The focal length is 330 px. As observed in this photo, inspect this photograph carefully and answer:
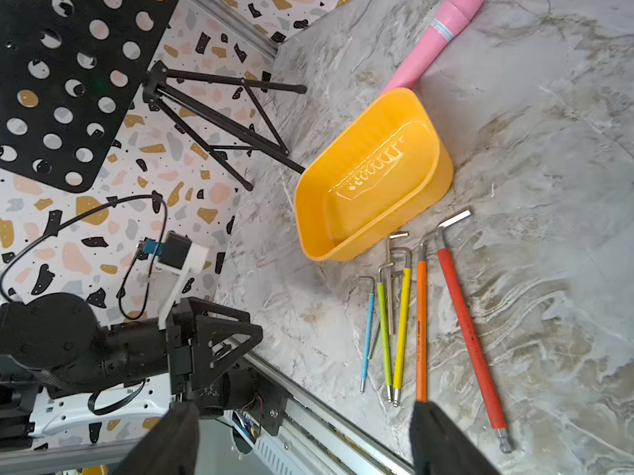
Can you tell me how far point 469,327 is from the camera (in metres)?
0.362

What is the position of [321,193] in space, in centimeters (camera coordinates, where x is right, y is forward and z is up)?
(0.7, 58.2, 7.3)

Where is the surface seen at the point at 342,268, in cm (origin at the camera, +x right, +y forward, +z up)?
(4.0, 53.1, -4.5)

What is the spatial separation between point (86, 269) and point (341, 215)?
565mm

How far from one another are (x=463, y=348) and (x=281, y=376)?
1.083ft

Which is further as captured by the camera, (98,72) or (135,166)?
(135,166)

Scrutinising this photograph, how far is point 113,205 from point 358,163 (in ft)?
1.814

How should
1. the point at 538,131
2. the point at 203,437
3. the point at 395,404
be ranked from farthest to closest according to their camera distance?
the point at 203,437
the point at 395,404
the point at 538,131

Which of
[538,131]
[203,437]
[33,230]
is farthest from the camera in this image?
[203,437]

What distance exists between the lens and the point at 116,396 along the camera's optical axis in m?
0.337

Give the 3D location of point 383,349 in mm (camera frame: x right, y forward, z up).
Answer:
(86, 438, -135)

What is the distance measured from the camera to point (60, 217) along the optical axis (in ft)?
2.167

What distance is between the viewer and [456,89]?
451 millimetres

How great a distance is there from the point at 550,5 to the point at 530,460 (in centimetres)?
45.1

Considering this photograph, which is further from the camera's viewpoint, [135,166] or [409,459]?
[135,166]

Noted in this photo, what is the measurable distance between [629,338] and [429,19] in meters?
0.463

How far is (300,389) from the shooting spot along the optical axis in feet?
1.802

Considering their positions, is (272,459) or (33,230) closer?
(272,459)

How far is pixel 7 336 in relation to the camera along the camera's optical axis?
0.772 ft

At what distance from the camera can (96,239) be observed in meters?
0.704

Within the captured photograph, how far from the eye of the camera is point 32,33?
405mm

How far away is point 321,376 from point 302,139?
439 millimetres

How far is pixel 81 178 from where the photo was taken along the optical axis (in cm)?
51.6
